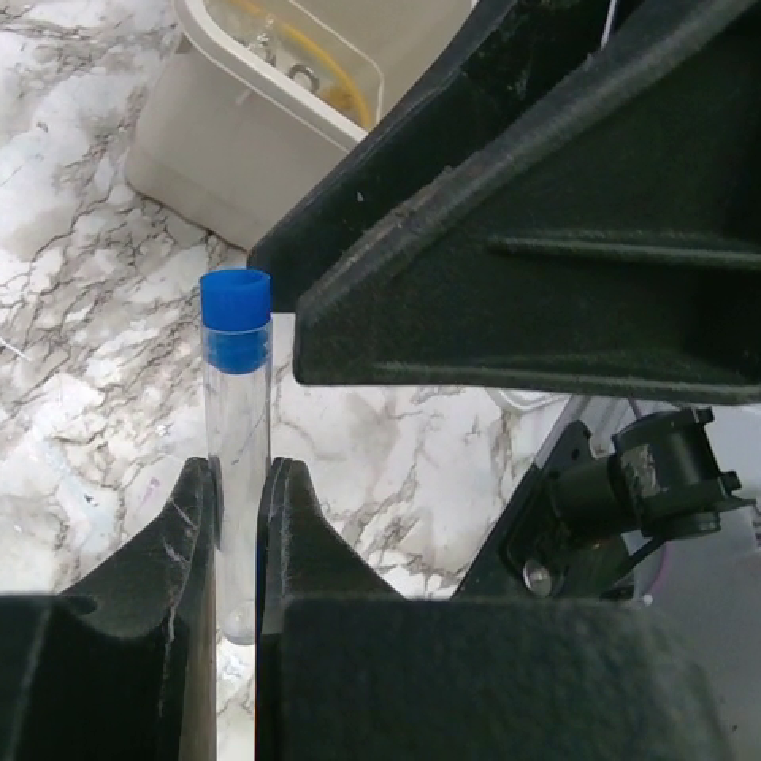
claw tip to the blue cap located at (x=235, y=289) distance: 4.9 centimeters
